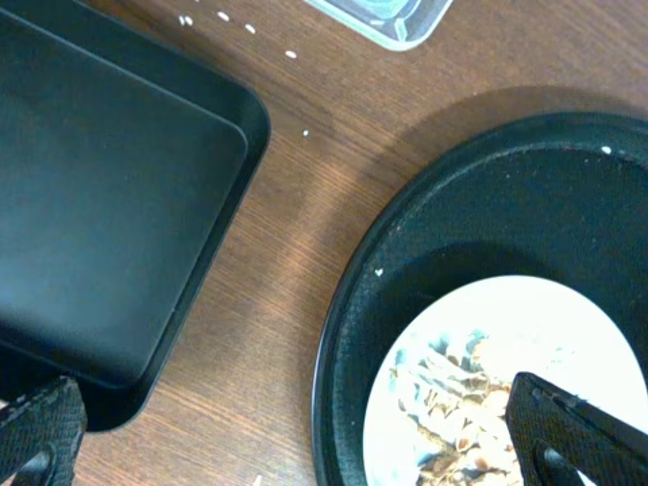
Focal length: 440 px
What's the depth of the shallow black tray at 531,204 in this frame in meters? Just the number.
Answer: 0.288
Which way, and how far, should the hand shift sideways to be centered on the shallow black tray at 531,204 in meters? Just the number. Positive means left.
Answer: -0.153
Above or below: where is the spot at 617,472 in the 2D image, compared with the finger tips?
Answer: below
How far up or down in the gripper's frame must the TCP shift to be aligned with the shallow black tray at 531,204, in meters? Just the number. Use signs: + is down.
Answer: 0.031
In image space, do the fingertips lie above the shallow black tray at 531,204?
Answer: no
